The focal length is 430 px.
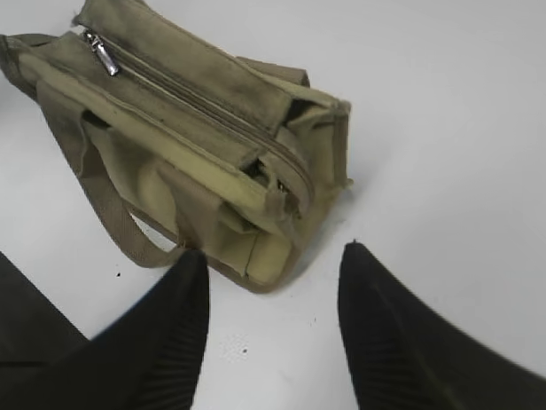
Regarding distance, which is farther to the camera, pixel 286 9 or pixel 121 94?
pixel 286 9

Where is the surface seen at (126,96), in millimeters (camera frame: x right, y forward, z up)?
(-96, 286, 71)

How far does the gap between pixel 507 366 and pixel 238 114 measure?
227 mm

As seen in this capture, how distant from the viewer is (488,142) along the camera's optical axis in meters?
0.46

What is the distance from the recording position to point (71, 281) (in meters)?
0.43

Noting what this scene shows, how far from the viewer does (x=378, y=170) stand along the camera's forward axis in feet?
1.50

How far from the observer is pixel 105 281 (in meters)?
0.43

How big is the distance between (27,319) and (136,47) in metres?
0.28

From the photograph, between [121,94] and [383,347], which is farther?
[121,94]

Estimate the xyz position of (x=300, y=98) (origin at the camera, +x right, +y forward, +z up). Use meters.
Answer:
(0.016, 0.261, 0.064)

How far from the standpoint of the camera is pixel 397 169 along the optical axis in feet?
1.50

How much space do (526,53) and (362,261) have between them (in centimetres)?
51.6

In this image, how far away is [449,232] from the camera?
0.43 meters

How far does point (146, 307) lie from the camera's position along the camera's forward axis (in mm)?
88

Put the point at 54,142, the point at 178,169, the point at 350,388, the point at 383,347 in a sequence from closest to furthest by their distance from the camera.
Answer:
the point at 383,347 → the point at 178,169 → the point at 350,388 → the point at 54,142

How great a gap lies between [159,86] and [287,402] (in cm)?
27.6

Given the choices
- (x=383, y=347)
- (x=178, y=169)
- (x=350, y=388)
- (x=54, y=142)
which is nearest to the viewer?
(x=383, y=347)

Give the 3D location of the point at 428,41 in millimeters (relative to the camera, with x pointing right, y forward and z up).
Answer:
(186, 516, 196)

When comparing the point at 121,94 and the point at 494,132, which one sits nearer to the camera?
the point at 121,94

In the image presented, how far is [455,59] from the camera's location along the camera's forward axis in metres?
0.50

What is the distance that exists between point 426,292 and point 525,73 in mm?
285

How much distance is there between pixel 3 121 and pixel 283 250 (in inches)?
14.98

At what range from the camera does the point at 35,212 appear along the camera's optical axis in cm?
46.5
